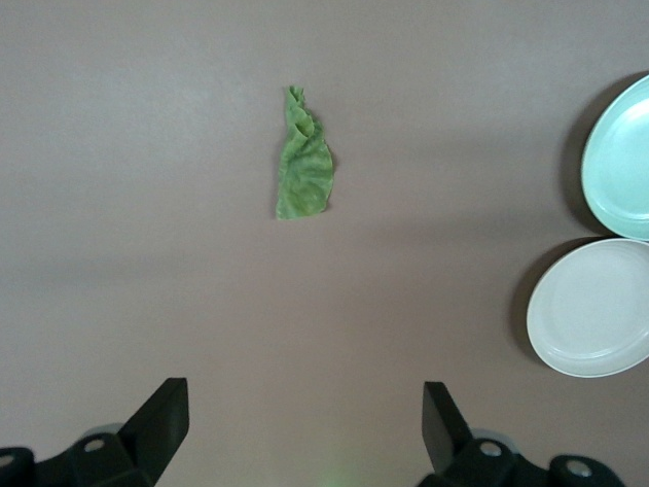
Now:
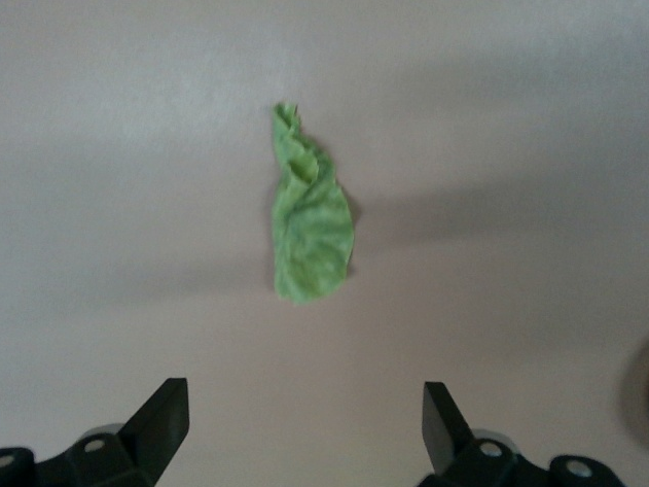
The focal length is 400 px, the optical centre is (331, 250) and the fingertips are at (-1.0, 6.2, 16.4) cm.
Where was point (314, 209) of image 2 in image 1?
[308, 157]
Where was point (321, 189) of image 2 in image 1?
[313, 145]
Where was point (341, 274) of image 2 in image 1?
[323, 204]
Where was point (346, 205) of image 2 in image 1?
[329, 156]
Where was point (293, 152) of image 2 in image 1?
[299, 116]
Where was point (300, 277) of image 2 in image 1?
[295, 202]
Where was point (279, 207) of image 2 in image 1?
[285, 152]
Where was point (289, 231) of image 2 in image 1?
[290, 171]
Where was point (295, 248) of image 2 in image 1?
[293, 184]
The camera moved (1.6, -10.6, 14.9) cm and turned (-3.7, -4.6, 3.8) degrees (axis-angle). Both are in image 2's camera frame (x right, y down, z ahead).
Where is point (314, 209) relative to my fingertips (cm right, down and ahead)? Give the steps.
Match in image 1: (308, 157)
Lens distortion: small
Without the rotation = (308, 157) rotated by (3.7, 4.6, -3.8) degrees = (333, 130)
Parallax in y = 130 - 209 = -79 px
Pixels from centre = 130 - 250 = -120 px
Depth = (focal length × move down - pixels from centre × move ahead) / parallax = (400 × (-10.6) - (-120) × 14.9) / (-79) = (-4240 - (-1788)) / (-79) = -2452 / (-79) = 31.0 cm
Right of the camera = (x - centre x) × depth / focal length = (314 - 331) × 31.0 / 400 = -1.3 cm
Down from the camera = (y - centre y) × depth / focal length = (209 - 250) × 31.0 / 400 = -3.2 cm
From the fingertips = (right, down, depth) - fingertips = (-1.3, -3.2, 31.0) - (-1.0, 6.2, 16.4) = (-0.3, -9.4, 14.6) cm
Would the fingertips close on that exact spot? no
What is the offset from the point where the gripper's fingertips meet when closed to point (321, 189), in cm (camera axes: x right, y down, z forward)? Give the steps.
Match in image 1: (313, 145)
Lens distortion: small
Without the rotation = (313, 145) rotated by (3.7, 4.6, -3.8) degrees = (337, 117)
Parallax in y = 117 - 189 = -72 px
Pixels from centre = 117 - 250 = -133 px
Depth = (focal length × move down - pixels from centre × move ahead) / parallax = (400 × (-10.6) - (-133) × 14.9) / (-72) = (-4240 - (-1981.7)) / (-72) = -2258.3 / (-72) = 31.4 cm
Right of the camera = (x - centre x) × depth / focal length = (321 - 331) × 31.4 / 400 = -0.8 cm
Down from the camera = (y - centre y) × depth / focal length = (189 - 250) × 31.4 / 400 = -4.8 cm
From the fingertips = (right, down, depth) - fingertips = (-0.8, -4.8, 31.4) - (-1.0, 6.2, 16.4) = (0.2, -11.0, 15.0) cm
Would the fingertips close on that exact spot? no
